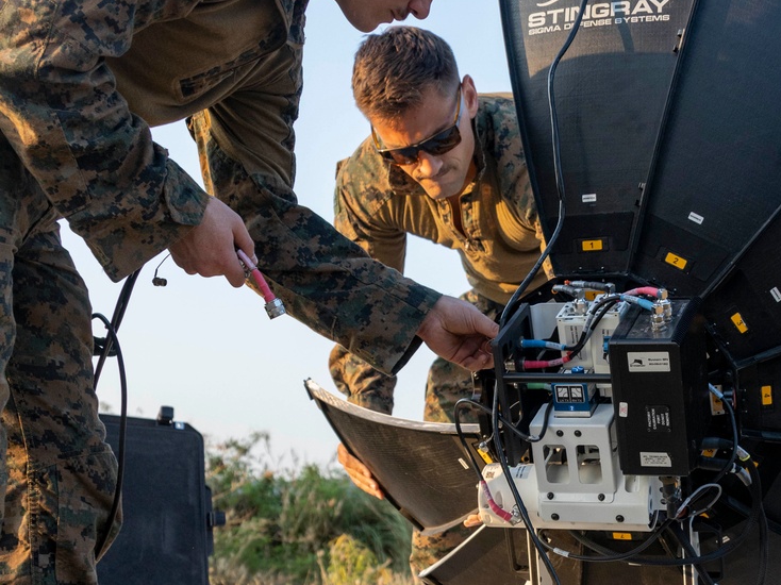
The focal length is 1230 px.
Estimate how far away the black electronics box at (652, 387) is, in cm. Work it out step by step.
Endpoints: (654, 305), (664, 475)
Real span ≈ 38.1 cm
Span in the image = √((664 - 654)² + (475 - 305)²) = 170 px
Depth = focal length × real span / span in the image = 1230 × 38.1 / 170 = 275.7 cm
